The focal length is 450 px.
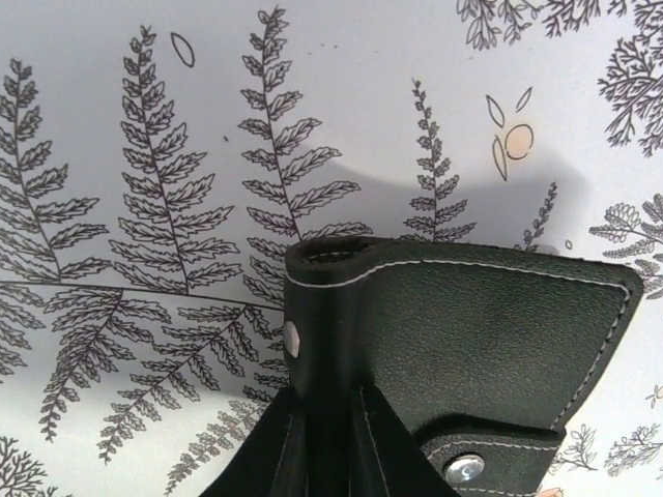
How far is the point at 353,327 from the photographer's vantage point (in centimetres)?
7.8

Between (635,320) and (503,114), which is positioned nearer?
(503,114)

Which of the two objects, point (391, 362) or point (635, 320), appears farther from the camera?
point (635, 320)

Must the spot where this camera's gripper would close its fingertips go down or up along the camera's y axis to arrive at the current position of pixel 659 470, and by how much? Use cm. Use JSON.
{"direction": "down", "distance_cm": 5.4}

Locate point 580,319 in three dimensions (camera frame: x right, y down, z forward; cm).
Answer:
(5.1, 1.5, 9.3)

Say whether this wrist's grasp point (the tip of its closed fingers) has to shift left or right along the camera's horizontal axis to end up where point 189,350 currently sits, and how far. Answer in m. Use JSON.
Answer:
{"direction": "left", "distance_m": 0.028}

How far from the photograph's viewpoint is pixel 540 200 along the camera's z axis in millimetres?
102

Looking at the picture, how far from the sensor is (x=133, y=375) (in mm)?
87

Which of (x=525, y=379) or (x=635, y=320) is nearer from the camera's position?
(x=525, y=379)

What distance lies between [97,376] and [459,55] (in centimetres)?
9.0

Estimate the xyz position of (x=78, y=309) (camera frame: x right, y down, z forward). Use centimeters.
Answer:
(-4.5, 1.1, 7.8)

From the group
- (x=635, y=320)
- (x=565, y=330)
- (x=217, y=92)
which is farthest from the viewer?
(x=635, y=320)

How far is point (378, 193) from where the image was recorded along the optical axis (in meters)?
0.088

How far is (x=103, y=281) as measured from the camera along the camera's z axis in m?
0.077

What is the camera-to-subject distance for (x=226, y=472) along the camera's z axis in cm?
6.0

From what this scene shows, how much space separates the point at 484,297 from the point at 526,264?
0.034ft

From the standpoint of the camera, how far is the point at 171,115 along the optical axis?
2.76 inches

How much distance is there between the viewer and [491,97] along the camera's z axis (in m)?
0.087

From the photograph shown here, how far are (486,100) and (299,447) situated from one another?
0.241ft

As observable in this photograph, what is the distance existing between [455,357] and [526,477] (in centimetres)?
4.6

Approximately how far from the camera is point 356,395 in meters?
0.085

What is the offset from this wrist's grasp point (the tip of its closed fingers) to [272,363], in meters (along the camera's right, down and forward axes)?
(-0.012, -0.009, 0.001)

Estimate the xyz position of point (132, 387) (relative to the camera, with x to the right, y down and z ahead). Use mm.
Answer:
(-39, 28, 88)

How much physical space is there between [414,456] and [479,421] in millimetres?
43

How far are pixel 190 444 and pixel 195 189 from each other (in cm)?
5.8

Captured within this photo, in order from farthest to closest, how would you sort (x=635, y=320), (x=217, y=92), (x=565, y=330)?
(x=635, y=320), (x=565, y=330), (x=217, y=92)

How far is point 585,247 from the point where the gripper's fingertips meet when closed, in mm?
75
